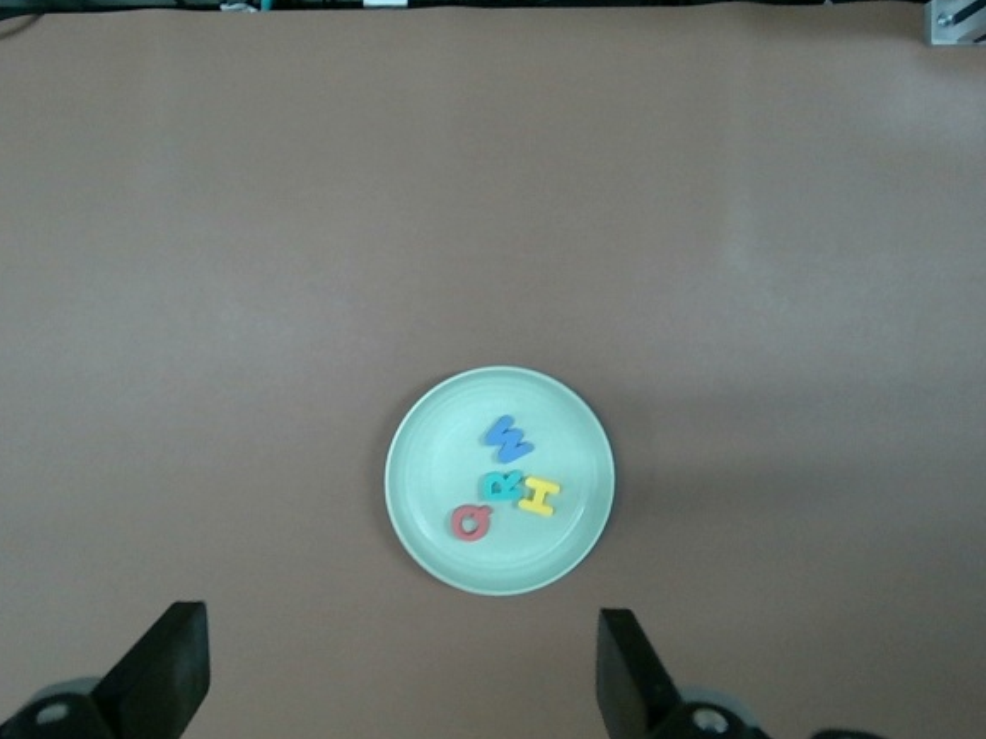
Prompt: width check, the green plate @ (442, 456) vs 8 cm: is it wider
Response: Yes.

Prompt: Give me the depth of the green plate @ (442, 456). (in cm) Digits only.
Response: 59.1

